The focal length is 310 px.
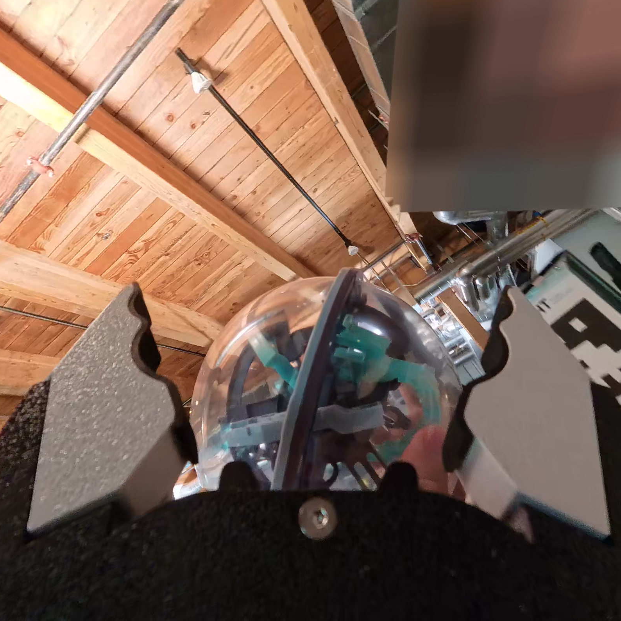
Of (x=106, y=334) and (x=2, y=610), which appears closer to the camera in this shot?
(x=2, y=610)

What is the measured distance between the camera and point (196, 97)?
205.2 centimetres

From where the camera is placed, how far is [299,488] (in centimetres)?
10.7

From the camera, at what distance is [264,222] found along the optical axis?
3.038 m

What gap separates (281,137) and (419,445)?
2.739 m

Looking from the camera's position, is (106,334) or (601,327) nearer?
(106,334)

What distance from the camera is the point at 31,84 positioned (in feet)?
4.863

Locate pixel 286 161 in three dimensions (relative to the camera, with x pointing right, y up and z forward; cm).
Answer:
(-19.6, 126.1, 261.6)

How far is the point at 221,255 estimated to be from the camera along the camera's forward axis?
3.165 m

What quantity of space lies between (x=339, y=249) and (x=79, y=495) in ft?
12.407

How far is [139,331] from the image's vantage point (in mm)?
97

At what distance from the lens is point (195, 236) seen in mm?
2886

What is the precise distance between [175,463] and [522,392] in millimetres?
81

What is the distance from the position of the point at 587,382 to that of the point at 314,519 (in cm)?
7.7

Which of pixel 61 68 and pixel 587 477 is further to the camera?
pixel 61 68

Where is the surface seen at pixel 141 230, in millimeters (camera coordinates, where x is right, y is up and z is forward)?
(-1400, 673, 2642)

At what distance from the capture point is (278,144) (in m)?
2.485
